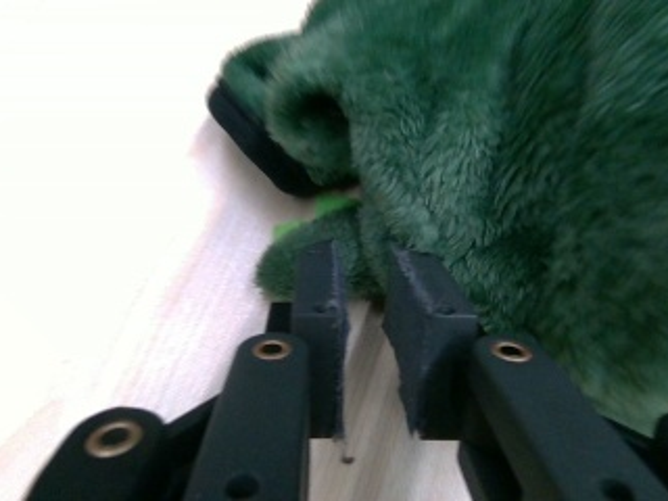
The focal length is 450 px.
Length of the straight line joining pixel (x=17, y=142) and pixel (x=109, y=395), in cm? Digits only.
=> 10.5
Depth order question: does pixel (x=17, y=142) come after pixel (x=309, y=72) going away from the camera? Yes or no?
=> Yes.
Which is farther away in this picture, pixel (x=140, y=80) or pixel (x=399, y=360)?
=> pixel (x=140, y=80)
How much more remote from the camera is pixel (x=51, y=72) than pixel (x=109, y=395), in cm? Digits only.
=> 5.5
I want to know how far pixel (x=282, y=199) is from the camera. Answer in cm. Digits only.
=> 15.3
Please give distance of pixel (x=282, y=199) from pixel (x=309, y=72). Answer in cm. Digits only.
=> 6.0
